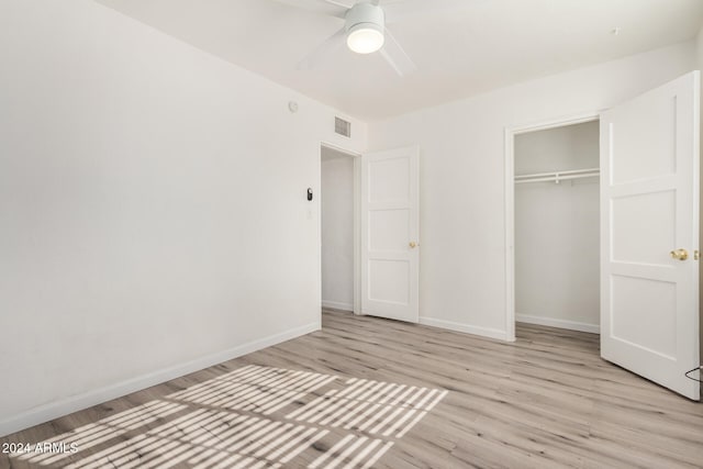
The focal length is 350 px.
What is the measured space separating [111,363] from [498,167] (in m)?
3.56

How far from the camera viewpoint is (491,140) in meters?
3.54

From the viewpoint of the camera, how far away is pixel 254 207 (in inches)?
123

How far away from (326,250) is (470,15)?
3505mm

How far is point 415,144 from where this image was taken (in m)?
4.09

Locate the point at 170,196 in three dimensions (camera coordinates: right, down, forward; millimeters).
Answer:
(-1303, -277, 2531)

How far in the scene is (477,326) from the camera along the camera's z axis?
362 centimetres

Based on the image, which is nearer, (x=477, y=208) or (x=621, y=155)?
(x=621, y=155)

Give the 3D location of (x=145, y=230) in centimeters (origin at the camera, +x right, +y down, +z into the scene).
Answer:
(-140, -3, 239)

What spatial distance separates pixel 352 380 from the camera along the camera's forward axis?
98.7 inches

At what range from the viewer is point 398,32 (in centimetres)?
247

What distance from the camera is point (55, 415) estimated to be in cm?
198

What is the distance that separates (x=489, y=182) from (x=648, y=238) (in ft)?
4.58

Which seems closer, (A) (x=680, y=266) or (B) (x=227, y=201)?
(A) (x=680, y=266)

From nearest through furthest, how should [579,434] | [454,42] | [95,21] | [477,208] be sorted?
[579,434], [95,21], [454,42], [477,208]

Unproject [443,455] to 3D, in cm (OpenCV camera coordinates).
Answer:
(43, 104, 165)

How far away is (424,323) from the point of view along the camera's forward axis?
4.02m

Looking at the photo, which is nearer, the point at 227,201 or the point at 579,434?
the point at 579,434

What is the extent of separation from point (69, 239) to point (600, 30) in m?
3.74

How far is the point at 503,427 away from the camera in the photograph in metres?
1.88

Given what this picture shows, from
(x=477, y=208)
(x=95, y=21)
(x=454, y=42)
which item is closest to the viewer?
(x=95, y=21)

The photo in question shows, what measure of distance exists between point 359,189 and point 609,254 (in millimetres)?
2687

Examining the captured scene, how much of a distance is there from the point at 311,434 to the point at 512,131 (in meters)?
3.15
